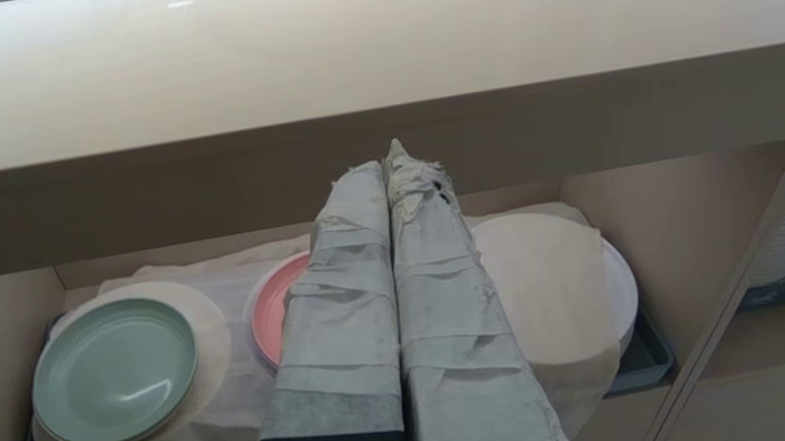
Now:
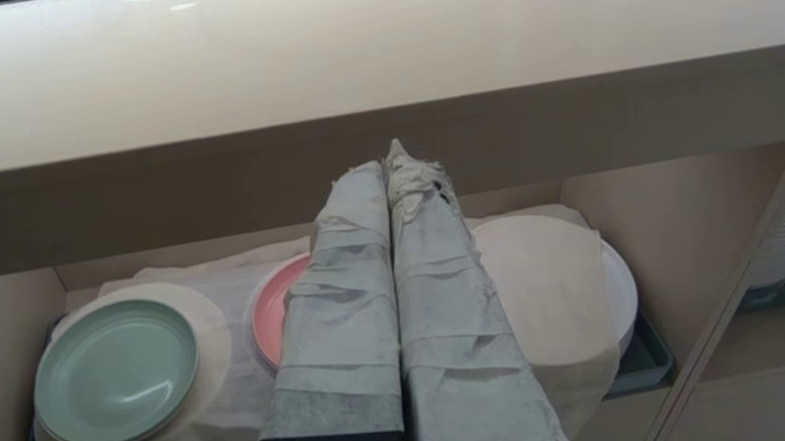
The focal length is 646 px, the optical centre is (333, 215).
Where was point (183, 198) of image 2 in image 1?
[181, 197]
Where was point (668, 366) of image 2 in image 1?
[668, 365]
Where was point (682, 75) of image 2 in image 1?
[684, 73]
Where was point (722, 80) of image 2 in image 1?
[724, 78]
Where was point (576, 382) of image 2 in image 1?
[576, 382]
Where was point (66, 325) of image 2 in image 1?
[64, 324]
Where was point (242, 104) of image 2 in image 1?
[241, 103]
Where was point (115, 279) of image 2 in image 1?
[114, 277]
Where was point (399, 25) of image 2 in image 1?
[399, 23]
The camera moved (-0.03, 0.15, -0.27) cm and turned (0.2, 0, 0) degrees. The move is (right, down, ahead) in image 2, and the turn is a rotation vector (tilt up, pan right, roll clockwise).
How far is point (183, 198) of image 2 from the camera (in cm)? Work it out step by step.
Same point in image 1: (181, 197)
Lens distortion: small
With the camera's turn undone = (181, 197) rotated by (-0.2, 0, 0) degrees = (181, 199)
Parallax in x = 181 - 183 = -2 px, too small to triangulate
Depth ~ 44.3 cm
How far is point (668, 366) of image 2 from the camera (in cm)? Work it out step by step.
Same point in image 1: (668, 365)
Lens distortion: small
With the camera's turn undone = (668, 365) rotated by (-0.2, 0, 0) degrees = (668, 367)
Parallax in y = 367 - 366 = 1 px, too small to triangulate
Depth ~ 77.5 cm
